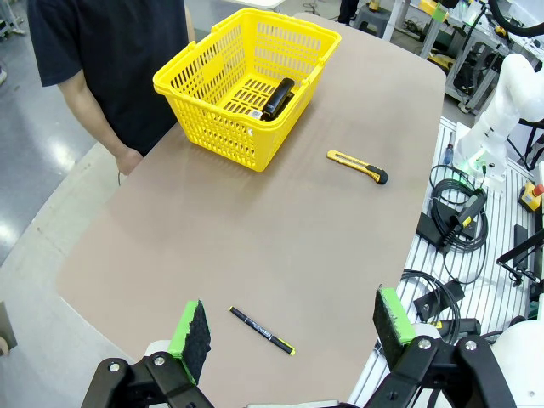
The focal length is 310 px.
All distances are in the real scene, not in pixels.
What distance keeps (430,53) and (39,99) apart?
328.1cm

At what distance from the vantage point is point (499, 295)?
682 millimetres

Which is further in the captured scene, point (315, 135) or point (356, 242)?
point (315, 135)

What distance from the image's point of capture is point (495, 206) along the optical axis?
81.7cm

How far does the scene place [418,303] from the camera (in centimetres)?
66.2

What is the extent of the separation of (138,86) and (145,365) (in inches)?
28.56

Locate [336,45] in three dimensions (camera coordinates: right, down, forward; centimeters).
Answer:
(13.6, -33.5, 57.2)

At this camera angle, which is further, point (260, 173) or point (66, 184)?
point (66, 184)

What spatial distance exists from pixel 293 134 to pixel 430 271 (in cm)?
49.0

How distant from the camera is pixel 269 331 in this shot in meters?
0.495

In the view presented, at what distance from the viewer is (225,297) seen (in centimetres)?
51.9

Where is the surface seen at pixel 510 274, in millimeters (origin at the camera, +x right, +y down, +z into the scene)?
(722, 206, 711)

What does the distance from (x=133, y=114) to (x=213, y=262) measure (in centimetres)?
45.8

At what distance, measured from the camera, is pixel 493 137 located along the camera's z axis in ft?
2.472

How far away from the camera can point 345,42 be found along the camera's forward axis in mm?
912

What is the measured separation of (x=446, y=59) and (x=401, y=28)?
0.733 meters

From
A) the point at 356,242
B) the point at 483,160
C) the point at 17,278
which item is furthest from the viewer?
the point at 17,278

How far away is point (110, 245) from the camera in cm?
54.6

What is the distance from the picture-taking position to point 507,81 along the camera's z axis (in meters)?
0.597

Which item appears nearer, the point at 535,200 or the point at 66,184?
the point at 535,200

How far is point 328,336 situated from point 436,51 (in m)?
2.639

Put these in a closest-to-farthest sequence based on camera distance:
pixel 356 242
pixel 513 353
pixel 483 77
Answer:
pixel 513 353 < pixel 356 242 < pixel 483 77

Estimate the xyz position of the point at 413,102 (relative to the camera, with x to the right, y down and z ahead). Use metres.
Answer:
(0.414, -0.302, 0.794)
